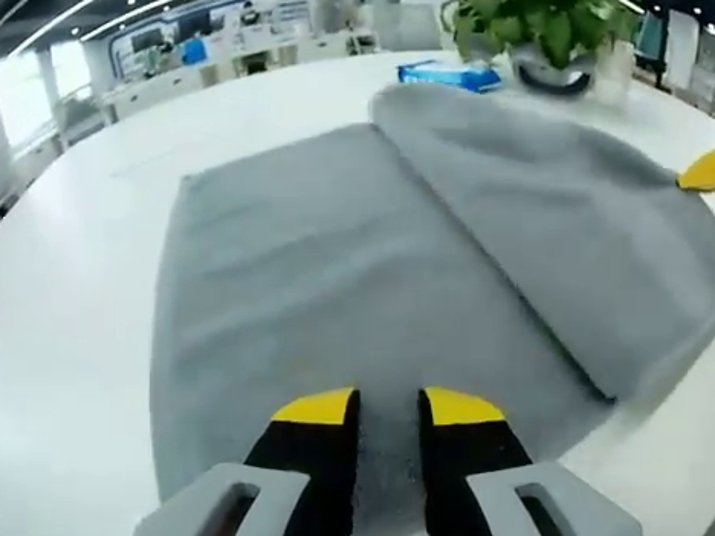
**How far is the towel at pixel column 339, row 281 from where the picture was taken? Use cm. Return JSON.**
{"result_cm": 17.2}

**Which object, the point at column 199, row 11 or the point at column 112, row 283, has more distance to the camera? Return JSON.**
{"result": "point at column 199, row 11"}

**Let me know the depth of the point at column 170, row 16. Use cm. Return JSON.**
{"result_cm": 346.9}

